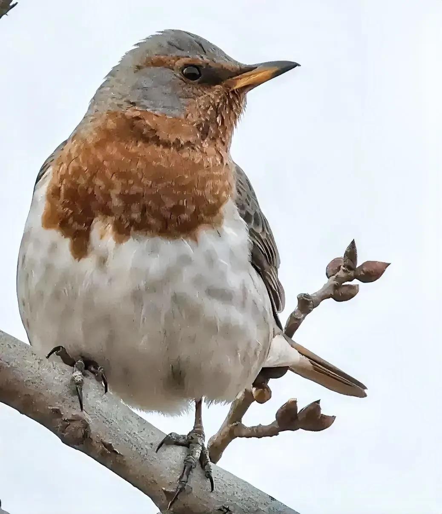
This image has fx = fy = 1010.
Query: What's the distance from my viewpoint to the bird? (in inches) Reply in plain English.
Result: From where the picture was taken, the bird is about 13.0 inches away.
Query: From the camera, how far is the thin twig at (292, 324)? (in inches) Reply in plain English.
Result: The camera's distance to the thin twig at (292, 324) comes out to 14.8 inches.
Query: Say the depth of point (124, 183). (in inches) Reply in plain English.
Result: From where the picture was taken, point (124, 183) is about 13.1 inches away.
